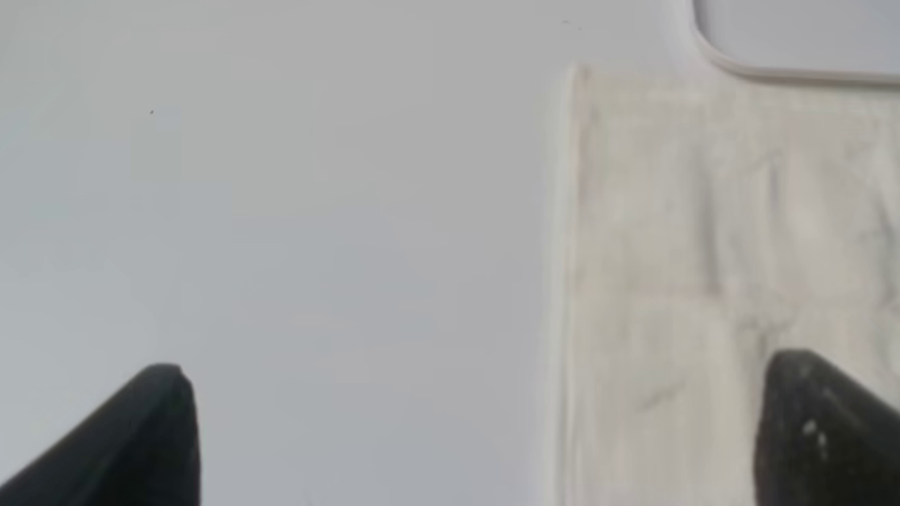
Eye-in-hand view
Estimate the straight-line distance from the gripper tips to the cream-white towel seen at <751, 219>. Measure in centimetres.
37.0 cm.
